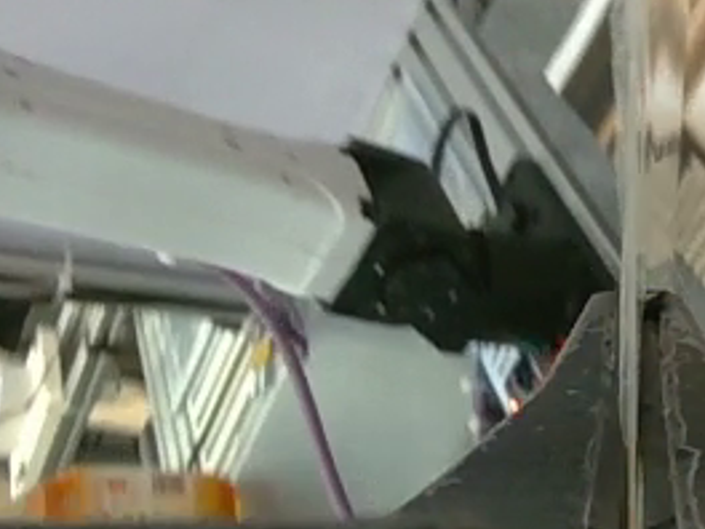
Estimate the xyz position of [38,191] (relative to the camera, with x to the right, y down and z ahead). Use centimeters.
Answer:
(-11.7, -3.0, 49.5)

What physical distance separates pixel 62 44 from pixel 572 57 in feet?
1.158

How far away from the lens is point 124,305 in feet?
3.100

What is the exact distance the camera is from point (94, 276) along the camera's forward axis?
927 millimetres

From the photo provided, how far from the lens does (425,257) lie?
55.9 centimetres

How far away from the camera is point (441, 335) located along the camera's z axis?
1.932ft

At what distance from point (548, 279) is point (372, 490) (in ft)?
0.852

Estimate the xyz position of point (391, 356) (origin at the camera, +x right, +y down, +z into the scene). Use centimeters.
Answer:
(3.0, 6.2, 81.5)

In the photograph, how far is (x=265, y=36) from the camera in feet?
2.827

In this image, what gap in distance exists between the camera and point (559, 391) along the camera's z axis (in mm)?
105

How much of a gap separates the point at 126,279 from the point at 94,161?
0.448m

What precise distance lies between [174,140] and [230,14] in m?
0.356

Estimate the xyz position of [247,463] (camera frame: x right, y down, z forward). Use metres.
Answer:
(-0.079, 0.164, 1.025)

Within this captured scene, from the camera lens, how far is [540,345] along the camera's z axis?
2.056 ft

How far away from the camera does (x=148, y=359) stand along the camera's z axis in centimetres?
132.5

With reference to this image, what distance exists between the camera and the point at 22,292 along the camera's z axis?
92.2cm

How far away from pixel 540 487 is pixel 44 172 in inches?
16.94
